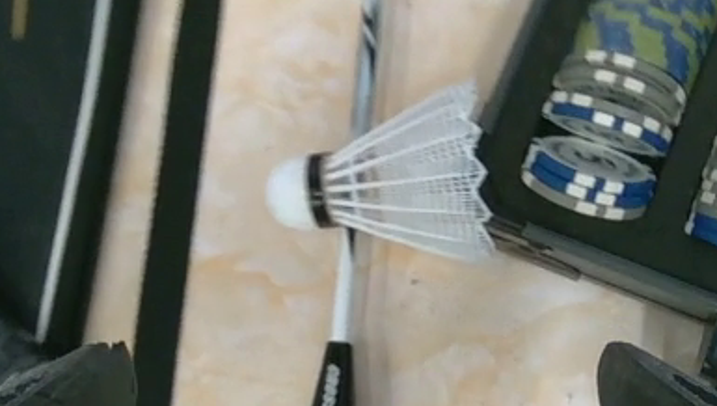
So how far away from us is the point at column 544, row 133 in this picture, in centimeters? The point at column 544, row 133 sits about 25.5 cm away.
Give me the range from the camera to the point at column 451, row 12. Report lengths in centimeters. Roughly 32.0 cm.
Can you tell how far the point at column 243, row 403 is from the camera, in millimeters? 301 mm.
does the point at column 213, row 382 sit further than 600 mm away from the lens no
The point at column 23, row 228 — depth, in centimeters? I'd estimate 32.0 cm.
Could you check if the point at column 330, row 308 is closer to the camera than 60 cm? yes
